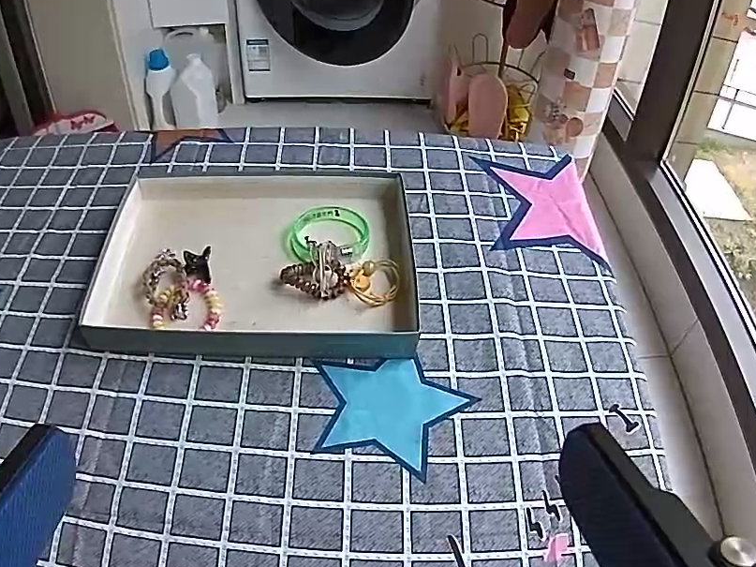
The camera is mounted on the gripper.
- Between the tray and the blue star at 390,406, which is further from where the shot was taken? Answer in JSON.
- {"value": "tray"}
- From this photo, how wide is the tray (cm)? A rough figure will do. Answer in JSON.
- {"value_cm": 30}
